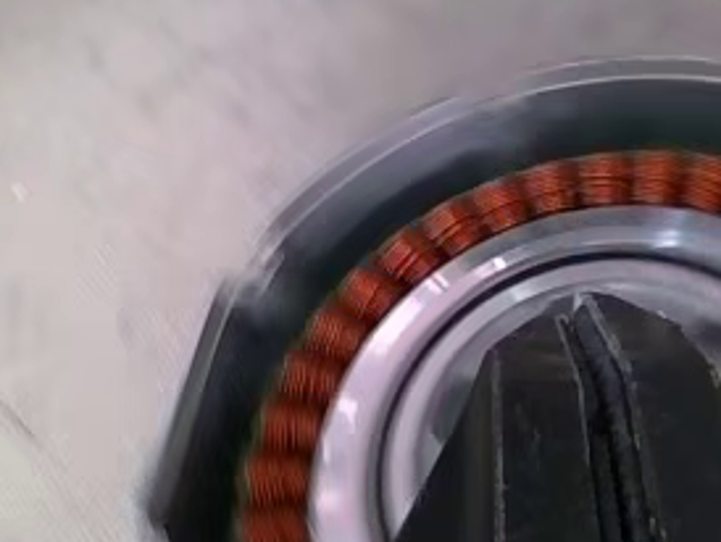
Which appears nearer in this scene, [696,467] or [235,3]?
[696,467]

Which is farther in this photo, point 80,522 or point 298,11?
point 298,11

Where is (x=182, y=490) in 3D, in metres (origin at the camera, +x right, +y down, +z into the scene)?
(-0.019, 0.024, 0.115)

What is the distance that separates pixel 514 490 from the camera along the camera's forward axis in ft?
0.220

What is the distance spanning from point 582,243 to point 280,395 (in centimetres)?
3.8

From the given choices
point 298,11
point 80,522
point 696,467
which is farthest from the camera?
point 298,11

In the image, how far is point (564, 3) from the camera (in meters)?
0.175

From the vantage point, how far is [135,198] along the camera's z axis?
184 millimetres

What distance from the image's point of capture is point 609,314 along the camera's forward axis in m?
0.098

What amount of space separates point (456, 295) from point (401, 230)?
0.012 meters

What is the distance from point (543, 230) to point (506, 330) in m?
0.013

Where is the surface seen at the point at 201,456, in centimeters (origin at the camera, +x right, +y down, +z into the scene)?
(-1.7, 2.0, 11.7)

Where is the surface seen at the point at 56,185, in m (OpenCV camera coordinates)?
(-0.053, -0.015, 0.192)

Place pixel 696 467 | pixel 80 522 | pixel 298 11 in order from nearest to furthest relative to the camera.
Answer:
pixel 696 467
pixel 80 522
pixel 298 11

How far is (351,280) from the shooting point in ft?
0.397

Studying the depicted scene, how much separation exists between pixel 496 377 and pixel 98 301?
10.3 centimetres

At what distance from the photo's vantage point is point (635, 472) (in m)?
0.067

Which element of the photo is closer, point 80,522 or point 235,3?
point 80,522

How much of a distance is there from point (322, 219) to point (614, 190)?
3.7 centimetres

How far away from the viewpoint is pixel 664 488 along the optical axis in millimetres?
64

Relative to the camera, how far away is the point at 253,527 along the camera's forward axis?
4.38 inches

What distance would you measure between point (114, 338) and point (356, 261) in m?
0.060

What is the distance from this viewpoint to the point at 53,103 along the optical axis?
204 millimetres
